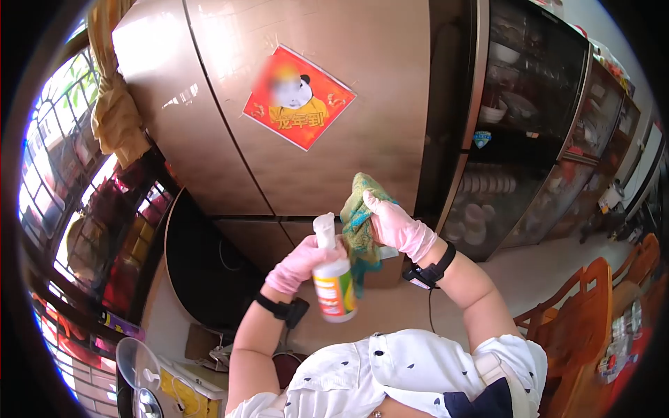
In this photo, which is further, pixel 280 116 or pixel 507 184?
pixel 507 184

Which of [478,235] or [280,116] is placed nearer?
[280,116]

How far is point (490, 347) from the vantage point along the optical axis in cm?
18.8

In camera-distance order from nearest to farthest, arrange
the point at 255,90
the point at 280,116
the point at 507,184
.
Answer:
the point at 255,90 → the point at 280,116 → the point at 507,184

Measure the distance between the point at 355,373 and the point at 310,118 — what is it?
0.504 metres

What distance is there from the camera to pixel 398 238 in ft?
1.178

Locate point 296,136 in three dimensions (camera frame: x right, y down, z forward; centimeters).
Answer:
(-12.9, -19.1, 50.9)

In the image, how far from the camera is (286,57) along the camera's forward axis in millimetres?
346

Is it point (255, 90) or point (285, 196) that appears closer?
point (255, 90)

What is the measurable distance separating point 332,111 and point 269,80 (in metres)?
0.163

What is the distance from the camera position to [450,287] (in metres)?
0.347

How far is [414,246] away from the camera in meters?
0.352

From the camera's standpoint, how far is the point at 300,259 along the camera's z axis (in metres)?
0.365

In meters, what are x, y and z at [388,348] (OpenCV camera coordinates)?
(0.060, 0.199, 0.265)

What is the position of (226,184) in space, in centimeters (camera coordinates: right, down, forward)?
(-41.6, -9.6, 65.7)

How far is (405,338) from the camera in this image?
273 millimetres

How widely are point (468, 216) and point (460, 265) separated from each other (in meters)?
0.991

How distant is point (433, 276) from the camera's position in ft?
1.189

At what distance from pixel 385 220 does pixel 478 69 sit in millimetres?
530

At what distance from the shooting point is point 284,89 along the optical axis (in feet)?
1.330

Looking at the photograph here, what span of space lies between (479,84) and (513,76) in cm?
73.9

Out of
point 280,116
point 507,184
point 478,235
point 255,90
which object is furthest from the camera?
point 478,235

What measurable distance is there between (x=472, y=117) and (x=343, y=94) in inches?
17.25
